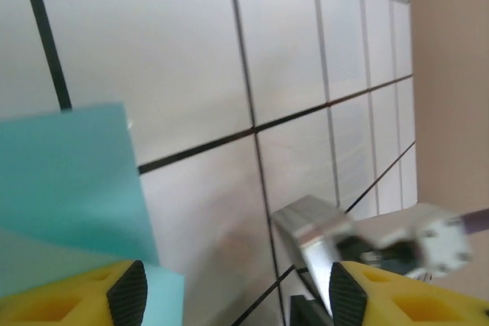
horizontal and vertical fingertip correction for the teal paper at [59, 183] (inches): left 2.4 and up 0.7
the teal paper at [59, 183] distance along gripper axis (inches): 0.9
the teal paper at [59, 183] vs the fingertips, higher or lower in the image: higher
